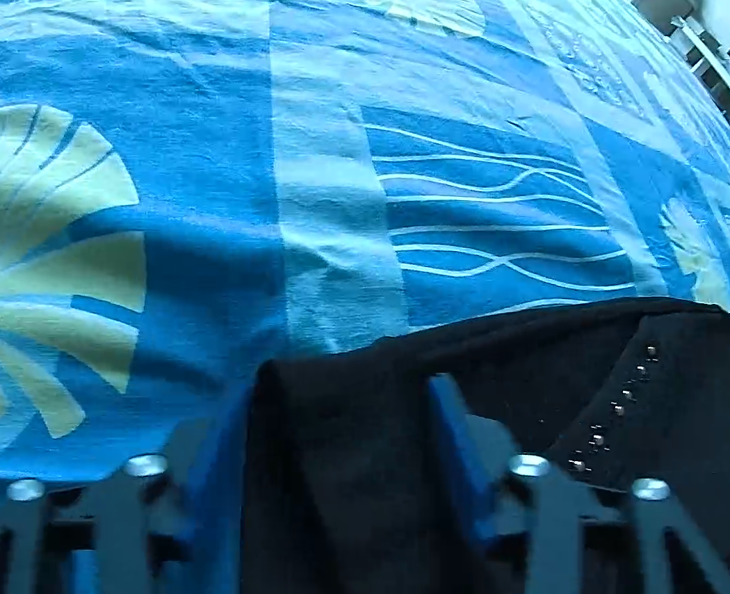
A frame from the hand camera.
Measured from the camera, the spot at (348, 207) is 15.5 centimetres away.
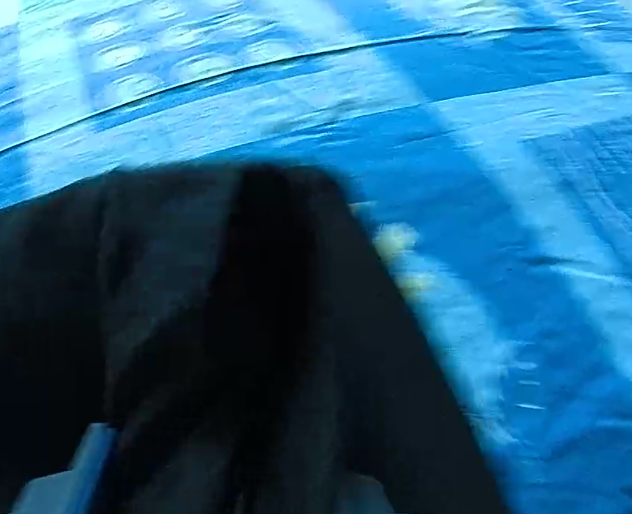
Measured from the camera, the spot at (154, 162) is 24.3 centimetres away.
